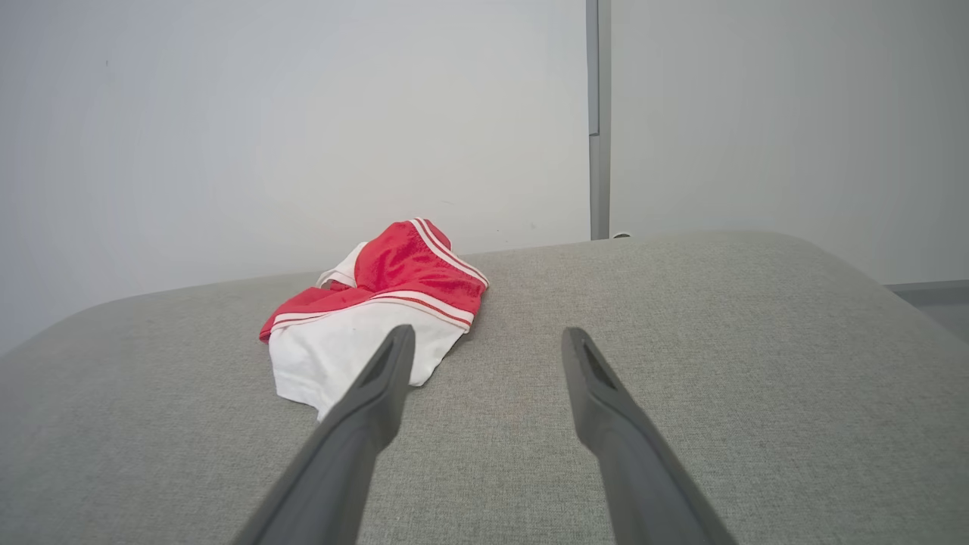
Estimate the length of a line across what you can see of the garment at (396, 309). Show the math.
Actual span ≈ 18.5 cm
Opposite edges: (283, 397), (461, 260)
Span in the image = sqrt((461 - 283)^2 + (397 - 260)^2) = 225 px
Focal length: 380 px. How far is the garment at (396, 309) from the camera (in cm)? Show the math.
Depth = focal length * actual span / span in the image = 380 * 18.5 / 225 = 31.2 cm
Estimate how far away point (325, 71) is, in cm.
56.8
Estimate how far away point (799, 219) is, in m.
0.633
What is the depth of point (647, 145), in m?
0.597
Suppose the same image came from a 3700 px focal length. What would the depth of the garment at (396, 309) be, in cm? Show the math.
Depth = focal length * actual span / span in the image = 3700 * 18.5 / 225 = 304.2 cm
